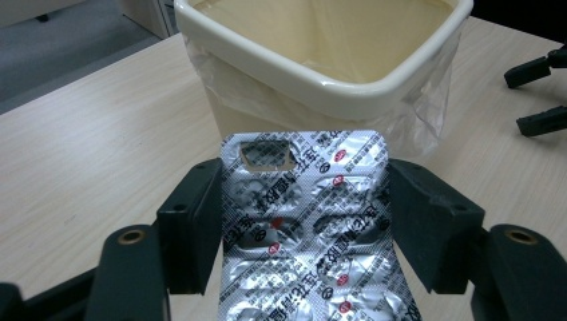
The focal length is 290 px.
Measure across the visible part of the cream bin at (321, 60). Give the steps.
Real size ≈ 18.0 cm
Edge pixels: (201, 78), (449, 78)
Apparent size = 449 - 201 = 248 px
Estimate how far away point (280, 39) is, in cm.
28.7
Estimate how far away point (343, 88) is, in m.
0.135
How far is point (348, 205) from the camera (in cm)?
9.6
